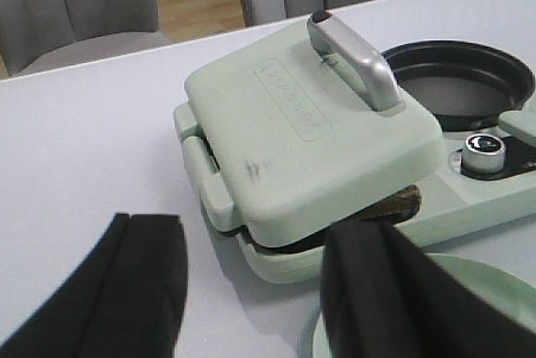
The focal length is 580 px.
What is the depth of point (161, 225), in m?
0.108
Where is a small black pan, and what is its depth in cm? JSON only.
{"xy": [467, 82], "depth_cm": 63.3}
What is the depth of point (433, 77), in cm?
64.9
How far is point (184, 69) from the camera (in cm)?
84.5
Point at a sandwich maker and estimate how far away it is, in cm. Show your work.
Location: (309, 130)
Edges: (370, 44), (430, 244)
Size in pixels = sqrt((430 - 370)^2 + (244 - 44)^2) = 209 px
Actual size: about 16.7 cm
Distance from the camera = focal length * actual size / size in pixels = 580 * 16.7 / 209 = 46.3 cm
